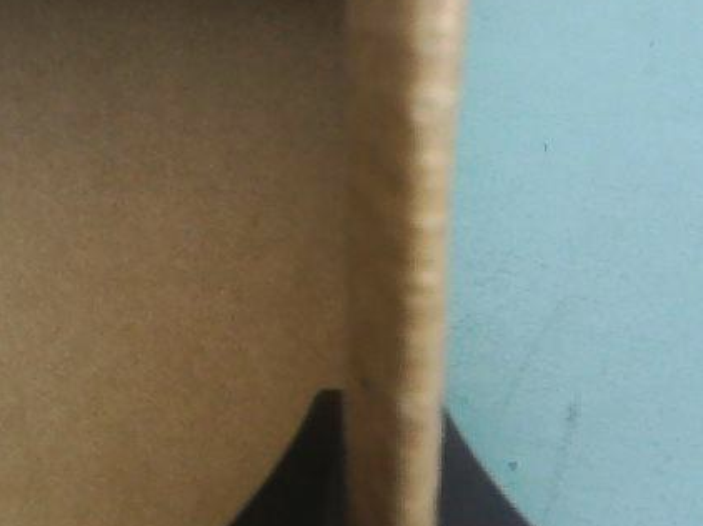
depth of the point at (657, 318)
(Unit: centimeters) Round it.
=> 41 cm
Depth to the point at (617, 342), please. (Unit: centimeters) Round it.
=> 41 cm
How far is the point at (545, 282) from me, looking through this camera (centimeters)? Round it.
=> 43 cm
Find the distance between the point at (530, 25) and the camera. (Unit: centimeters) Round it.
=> 47 cm
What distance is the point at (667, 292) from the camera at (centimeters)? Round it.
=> 42 cm
